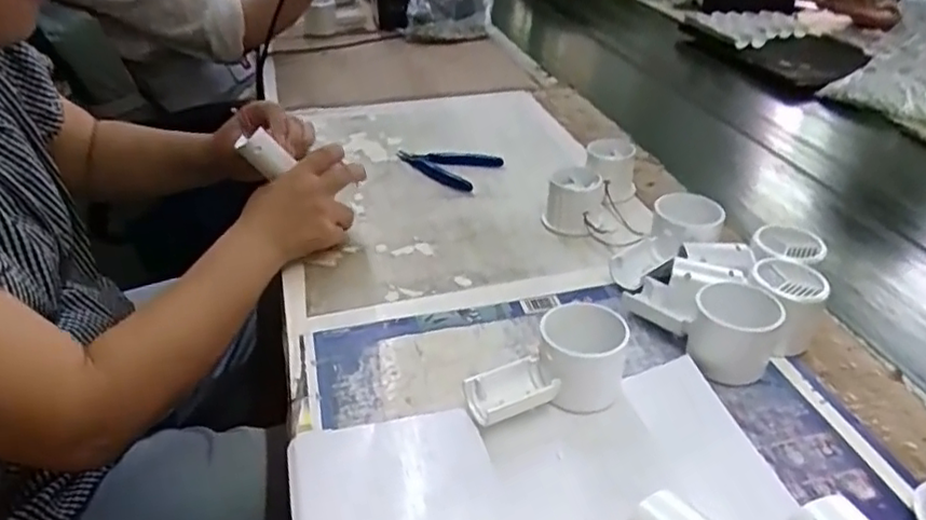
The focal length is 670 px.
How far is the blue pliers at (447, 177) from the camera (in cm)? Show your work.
Edge pixels: (400, 159), (504, 161)
Physical size across the line of sight ≈ 12.1 cm
Apparent size = √((504 − 400)² + (161 − 159)²) = 104 px
Depth = focal length × physical size / apparent size = 670 × 12.1 / 104 = 78.0 cm
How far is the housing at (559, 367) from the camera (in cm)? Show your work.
Edge pixels: (464, 380), (625, 358)
Physical size across the line of sight ≈ 11.0 cm
Apparent size = √((625 − 464)² + (380 − 358)²) = 162 px
Depth = focal length × physical size / apparent size = 670 × 11.0 / 162 = 45.5 cm
